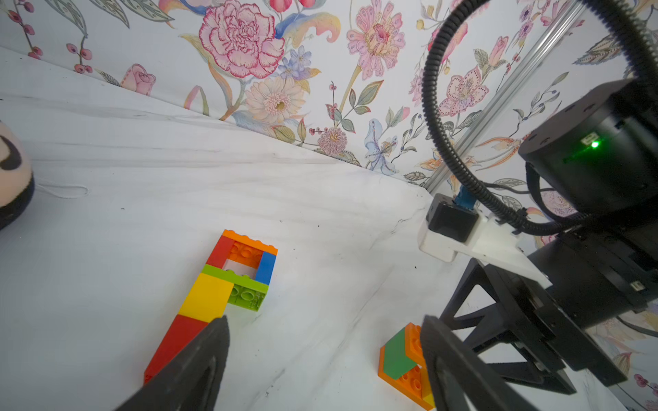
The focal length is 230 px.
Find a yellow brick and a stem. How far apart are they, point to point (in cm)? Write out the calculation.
Yellow brick: at (206, 300), depth: about 19.2 cm
Stem: at (357, 70), depth: about 57.6 cm
Gap across the image: about 42.1 cm
Depth gap = 57.6 - 19.2 = 38.4 cm
Distance = sqrt(gap across the image^2 + depth gap^2) = sqrt(42.1^2 + 38.4^2) = 57.0 cm
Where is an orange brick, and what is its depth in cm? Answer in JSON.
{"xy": [412, 330], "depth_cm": 23.3}
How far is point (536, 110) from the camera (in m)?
0.679
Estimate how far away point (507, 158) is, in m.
0.722
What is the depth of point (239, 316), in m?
0.226
